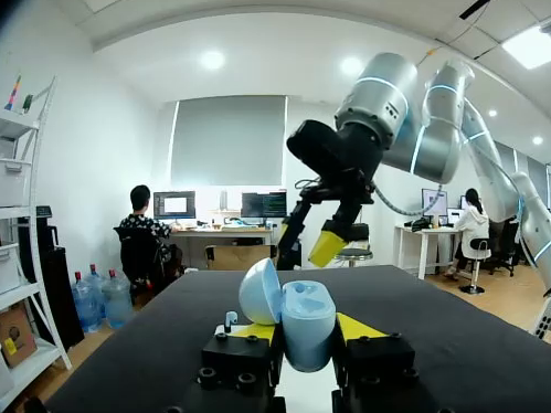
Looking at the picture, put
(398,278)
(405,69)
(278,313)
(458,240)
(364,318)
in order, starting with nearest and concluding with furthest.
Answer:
(278,313), (405,69), (364,318), (398,278), (458,240)

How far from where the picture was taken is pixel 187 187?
3003 millimetres

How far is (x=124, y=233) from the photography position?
5.848 ft

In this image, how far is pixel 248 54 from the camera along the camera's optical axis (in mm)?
2033

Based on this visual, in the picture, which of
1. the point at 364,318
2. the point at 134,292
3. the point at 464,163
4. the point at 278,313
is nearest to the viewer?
the point at 278,313

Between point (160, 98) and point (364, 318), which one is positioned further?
point (160, 98)

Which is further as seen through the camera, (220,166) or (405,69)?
(220,166)

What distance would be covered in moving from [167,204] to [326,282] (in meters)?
2.69

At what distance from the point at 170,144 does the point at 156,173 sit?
0.46m

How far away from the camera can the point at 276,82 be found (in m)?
2.62

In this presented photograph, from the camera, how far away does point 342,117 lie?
0.30m

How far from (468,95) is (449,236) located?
200.8 centimetres

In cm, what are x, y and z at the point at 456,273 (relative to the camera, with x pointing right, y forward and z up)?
(234.6, 226.8, -83.8)

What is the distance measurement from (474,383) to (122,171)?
3028 millimetres

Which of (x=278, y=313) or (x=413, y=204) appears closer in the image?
(x=278, y=313)

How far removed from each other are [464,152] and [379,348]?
4100 millimetres

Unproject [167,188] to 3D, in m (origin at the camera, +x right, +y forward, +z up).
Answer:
(-1.519, 3.008, 0.277)

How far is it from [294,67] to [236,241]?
2.04 metres

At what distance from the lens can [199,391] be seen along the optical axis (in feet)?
0.18

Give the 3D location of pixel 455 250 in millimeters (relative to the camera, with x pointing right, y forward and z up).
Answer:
(2506, 2506, -568)

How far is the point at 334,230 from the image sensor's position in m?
0.22

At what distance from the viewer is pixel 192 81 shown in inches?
97.16

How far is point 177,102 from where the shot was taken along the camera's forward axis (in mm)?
3038
